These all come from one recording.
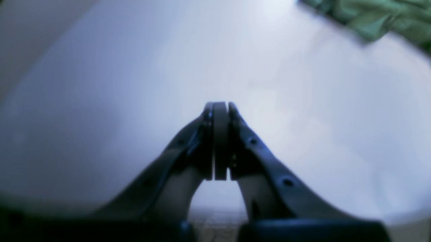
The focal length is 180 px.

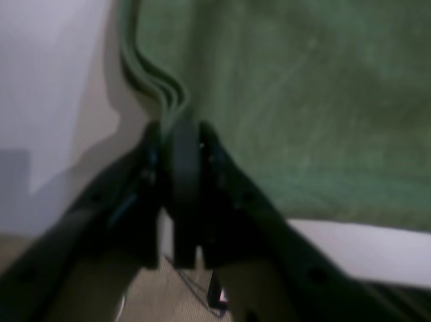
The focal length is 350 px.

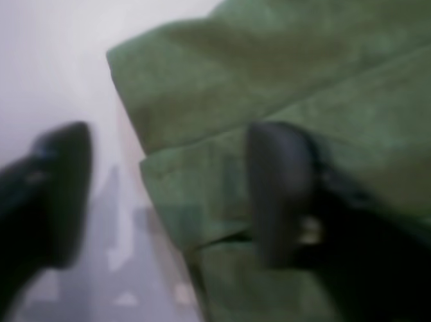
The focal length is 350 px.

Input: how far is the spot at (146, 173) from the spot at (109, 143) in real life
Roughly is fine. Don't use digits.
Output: Four centimetres.
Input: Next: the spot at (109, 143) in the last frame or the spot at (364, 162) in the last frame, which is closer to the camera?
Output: The spot at (364, 162) in the last frame.
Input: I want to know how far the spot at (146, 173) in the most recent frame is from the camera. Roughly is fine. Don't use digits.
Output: Sixteen centimetres.
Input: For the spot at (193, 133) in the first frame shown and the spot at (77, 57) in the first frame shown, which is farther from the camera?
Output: The spot at (77, 57) in the first frame shown.
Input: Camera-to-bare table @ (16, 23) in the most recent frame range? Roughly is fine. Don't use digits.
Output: Eighteen centimetres.
